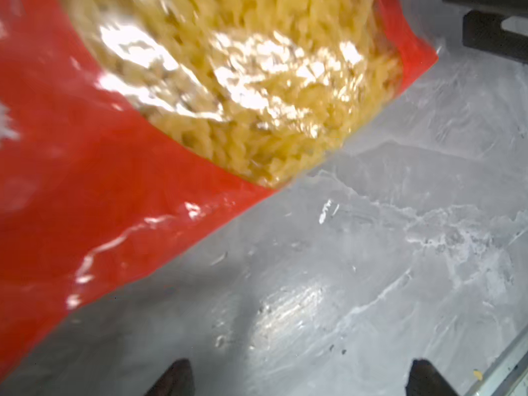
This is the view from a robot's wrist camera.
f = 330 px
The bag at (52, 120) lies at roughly 8.0 cm from the camera.
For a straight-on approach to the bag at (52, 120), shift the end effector 5.9 cm left and 6.6 cm up.
